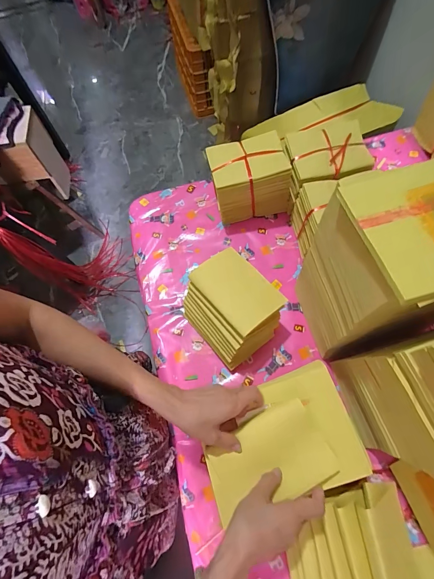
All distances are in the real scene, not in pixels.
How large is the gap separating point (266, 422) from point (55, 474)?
1.030 ft

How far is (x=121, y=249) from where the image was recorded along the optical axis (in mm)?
1561

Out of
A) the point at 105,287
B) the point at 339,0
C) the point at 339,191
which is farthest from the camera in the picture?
the point at 105,287

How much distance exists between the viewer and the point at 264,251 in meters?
0.690

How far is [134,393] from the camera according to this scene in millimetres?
382

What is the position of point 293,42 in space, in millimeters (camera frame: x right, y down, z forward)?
(259, -831, 993)

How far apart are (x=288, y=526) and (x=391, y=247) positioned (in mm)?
352

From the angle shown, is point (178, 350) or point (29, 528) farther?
point (178, 350)

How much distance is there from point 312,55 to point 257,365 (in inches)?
45.00

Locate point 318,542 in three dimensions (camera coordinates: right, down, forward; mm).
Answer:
(155, 385, 449)

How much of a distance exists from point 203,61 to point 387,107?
994 mm

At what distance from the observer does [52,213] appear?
1.442 metres

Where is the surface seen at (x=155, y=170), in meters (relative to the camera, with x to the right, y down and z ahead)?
(-0.358, -0.688, 1.703)

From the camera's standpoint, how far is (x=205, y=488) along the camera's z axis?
0.531 m

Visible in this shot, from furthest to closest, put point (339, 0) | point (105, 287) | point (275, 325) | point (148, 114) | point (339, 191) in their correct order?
point (148, 114)
point (105, 287)
point (339, 0)
point (275, 325)
point (339, 191)

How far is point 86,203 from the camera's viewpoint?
1686 millimetres

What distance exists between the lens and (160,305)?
0.663 metres

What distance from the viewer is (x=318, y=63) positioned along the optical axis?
1109 mm

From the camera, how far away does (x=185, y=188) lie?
2.463ft

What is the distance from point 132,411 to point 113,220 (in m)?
1.393

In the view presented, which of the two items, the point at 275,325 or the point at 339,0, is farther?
the point at 339,0

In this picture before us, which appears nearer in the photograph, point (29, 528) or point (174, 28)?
point (29, 528)

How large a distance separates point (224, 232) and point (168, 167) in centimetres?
117.9
